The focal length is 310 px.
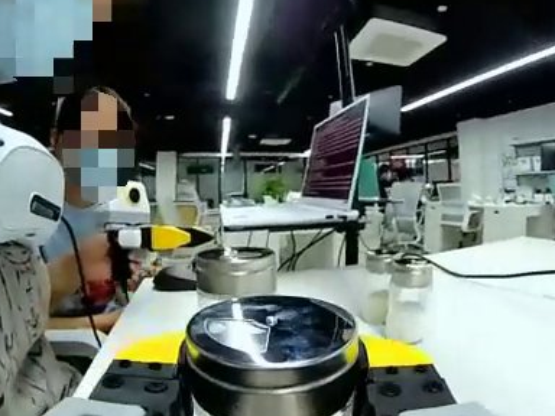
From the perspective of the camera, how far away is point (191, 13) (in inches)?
99.81

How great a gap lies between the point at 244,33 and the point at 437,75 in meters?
2.755

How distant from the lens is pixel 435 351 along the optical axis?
26.1 cm

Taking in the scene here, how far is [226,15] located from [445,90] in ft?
10.209

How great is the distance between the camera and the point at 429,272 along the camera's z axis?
0.287m

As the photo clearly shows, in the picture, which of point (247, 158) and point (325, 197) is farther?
point (247, 158)

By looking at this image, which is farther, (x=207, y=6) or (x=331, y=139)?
(x=207, y=6)

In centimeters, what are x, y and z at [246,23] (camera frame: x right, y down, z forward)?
(-29.5, -175.9, 250.8)

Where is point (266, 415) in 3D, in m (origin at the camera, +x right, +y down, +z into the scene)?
(-0.003, 0.060, 0.073)

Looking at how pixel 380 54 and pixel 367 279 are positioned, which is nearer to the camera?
pixel 367 279

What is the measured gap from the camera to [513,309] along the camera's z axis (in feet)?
1.027

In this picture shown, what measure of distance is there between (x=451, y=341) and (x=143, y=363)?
324 mm

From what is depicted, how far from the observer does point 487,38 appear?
2437mm

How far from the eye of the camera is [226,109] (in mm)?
5212

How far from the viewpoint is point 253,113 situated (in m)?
5.197

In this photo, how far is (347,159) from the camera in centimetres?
63.4

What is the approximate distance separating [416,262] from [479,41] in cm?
370.8

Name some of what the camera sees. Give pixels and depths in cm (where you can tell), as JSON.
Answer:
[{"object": "laptop", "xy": [331, 166], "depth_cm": 72.0}, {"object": "metal cap", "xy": [233, 270], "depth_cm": 18.5}, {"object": "black cable", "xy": [522, 275]}]
